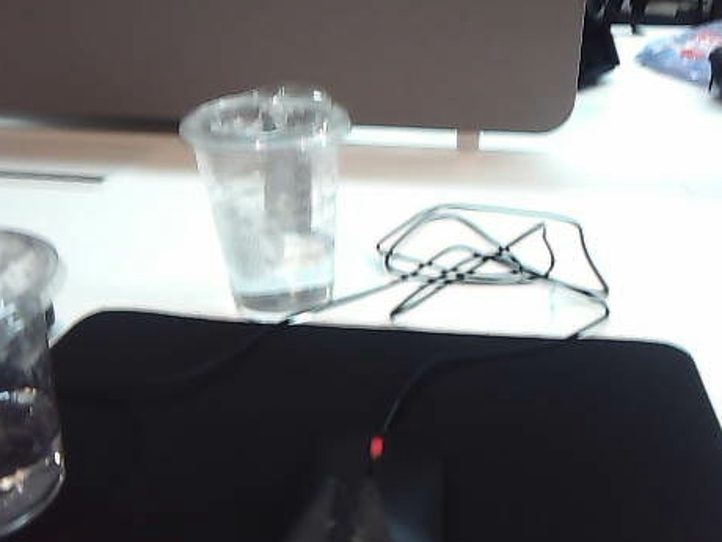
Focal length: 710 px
- the spot at <479, 82> distance to camera: 0.67 m
- real distance the spot at <517, 165> to the spot at <562, 238>: 0.16 m
- Distance (the spot at <446, 358>, the spot at <666, 325>): 0.14 m
- true distance the spot at <501, 310> to the spot at <154, 118>: 0.48 m
- depth to the spot at <154, 118>: 0.77 m
- the spot at <446, 358> depth (from camera): 0.39 m
- distance camera to the spot at <517, 165>: 0.67 m
- camera distance difference the spot at <562, 238> vs the spot at <501, 310>: 0.09 m
